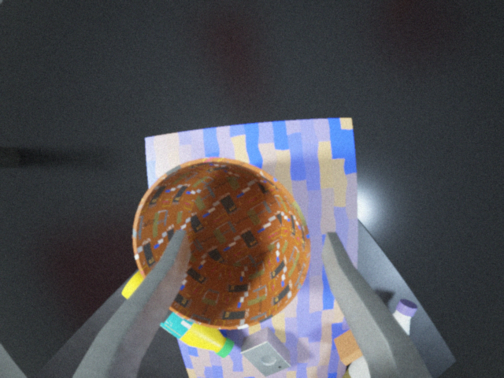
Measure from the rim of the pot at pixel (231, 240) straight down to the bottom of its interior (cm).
11.4
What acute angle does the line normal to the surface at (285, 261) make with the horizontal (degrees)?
8
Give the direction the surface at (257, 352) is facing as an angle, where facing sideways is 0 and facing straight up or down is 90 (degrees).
89
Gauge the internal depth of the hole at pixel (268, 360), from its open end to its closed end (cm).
0.4
